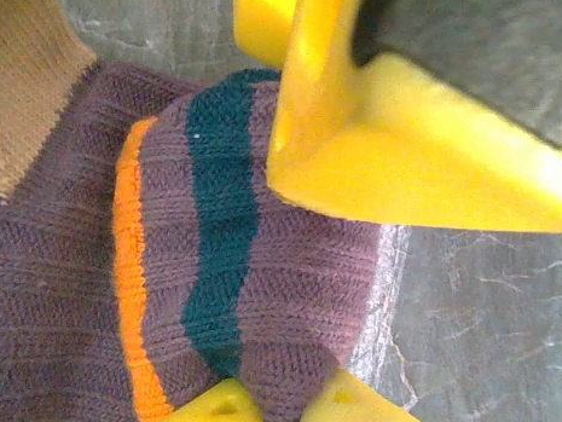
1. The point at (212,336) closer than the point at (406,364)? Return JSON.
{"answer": true}
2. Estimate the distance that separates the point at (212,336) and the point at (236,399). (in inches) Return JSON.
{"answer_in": 0.5}
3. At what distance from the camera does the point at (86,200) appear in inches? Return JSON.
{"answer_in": 3.9}
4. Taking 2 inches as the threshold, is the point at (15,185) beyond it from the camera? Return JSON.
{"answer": true}
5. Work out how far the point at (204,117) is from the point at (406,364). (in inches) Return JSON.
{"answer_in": 3.2}
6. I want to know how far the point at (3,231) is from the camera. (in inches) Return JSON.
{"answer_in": 3.6}
